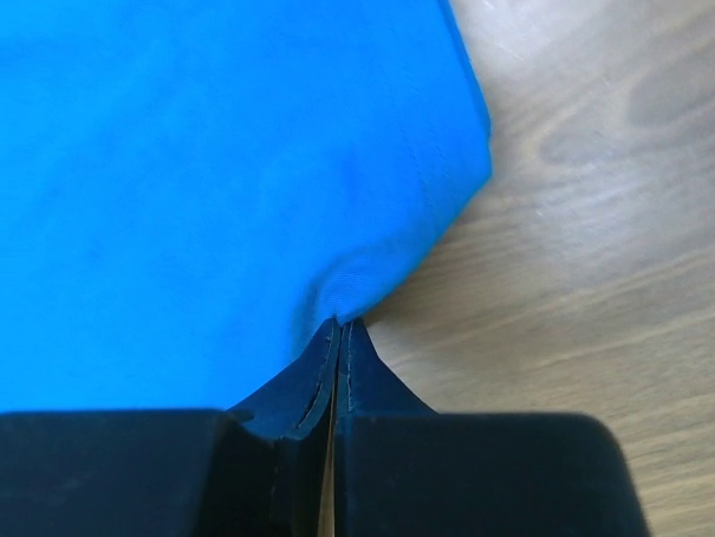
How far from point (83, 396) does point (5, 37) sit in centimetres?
14.0

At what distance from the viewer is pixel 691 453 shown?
151 millimetres

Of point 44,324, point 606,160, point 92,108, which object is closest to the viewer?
point 606,160

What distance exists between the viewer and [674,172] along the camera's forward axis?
125 millimetres

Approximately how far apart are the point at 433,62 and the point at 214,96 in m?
0.068

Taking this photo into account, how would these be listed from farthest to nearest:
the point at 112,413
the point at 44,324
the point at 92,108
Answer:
1. the point at 44,324
2. the point at 92,108
3. the point at 112,413

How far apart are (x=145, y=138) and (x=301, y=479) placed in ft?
0.454

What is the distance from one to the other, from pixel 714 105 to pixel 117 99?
174 mm

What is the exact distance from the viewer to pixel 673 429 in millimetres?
150

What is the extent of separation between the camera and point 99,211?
0.168 meters

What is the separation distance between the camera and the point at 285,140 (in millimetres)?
144

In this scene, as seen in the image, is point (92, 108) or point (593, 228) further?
point (92, 108)

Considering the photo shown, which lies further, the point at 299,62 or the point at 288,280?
the point at 288,280

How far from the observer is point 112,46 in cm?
14.7

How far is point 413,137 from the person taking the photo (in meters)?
0.135

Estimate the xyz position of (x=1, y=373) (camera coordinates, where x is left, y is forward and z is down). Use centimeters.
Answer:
(16.0, 20.8, 4.7)

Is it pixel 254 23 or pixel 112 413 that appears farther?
pixel 254 23

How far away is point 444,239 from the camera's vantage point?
0.145m

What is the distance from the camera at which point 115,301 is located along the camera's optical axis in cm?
18.0

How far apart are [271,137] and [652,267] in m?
0.120

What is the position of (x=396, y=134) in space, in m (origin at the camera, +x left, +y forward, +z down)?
(-0.011, 0.136, -0.039)

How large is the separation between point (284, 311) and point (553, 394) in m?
0.096

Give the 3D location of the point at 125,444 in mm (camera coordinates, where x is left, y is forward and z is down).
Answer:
(16, 33, 12)
